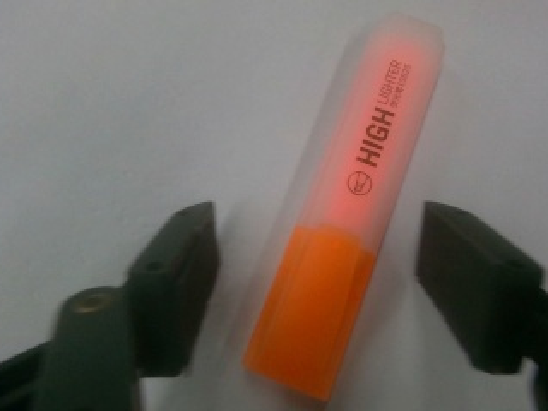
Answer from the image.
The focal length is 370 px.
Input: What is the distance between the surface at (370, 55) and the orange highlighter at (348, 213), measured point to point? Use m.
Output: 0.053 m
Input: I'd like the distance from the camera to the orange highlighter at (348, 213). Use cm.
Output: 10.4 cm
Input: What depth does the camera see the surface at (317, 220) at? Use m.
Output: 0.106 m
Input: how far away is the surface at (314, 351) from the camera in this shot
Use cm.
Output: 9.5 cm
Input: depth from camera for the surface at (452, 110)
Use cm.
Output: 13.0 cm
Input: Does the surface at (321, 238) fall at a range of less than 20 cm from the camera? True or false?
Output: true
